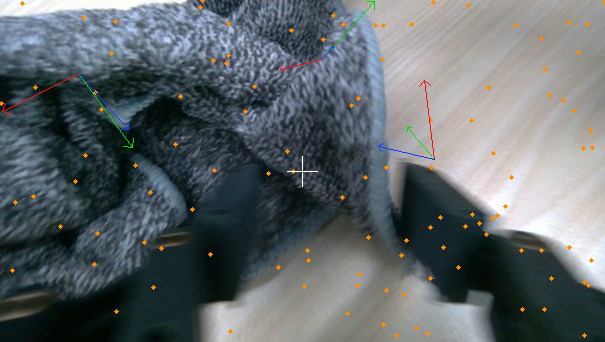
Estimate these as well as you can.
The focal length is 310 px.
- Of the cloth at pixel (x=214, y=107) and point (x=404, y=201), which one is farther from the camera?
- the cloth at pixel (x=214, y=107)
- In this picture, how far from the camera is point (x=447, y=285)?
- around 0.070 metres
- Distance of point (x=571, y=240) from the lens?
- around 0.108 metres
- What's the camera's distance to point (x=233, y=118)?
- around 0.108 metres
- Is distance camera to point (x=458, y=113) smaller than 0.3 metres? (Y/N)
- Y
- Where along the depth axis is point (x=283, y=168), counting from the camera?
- around 0.098 metres
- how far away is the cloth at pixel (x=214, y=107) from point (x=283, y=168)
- around 0.037 metres
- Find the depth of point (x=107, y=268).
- around 0.099 metres
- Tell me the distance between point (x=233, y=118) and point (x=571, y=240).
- around 0.126 metres
